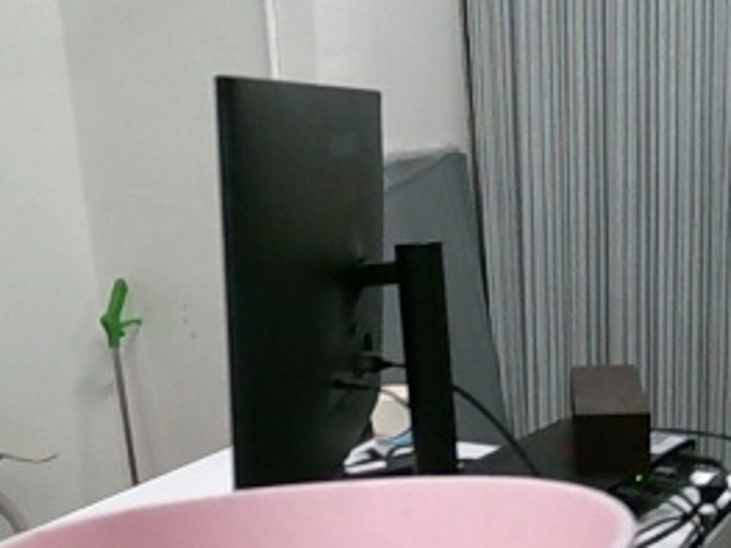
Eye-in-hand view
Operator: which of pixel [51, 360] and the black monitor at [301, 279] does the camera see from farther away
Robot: pixel [51, 360]
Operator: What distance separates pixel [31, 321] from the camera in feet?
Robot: 8.4 feet
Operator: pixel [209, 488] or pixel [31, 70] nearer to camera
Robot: pixel [209, 488]
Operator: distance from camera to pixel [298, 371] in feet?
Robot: 2.6 feet
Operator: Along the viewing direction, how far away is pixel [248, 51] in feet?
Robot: 7.7 feet
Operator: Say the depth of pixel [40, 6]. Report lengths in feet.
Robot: 8.5 feet
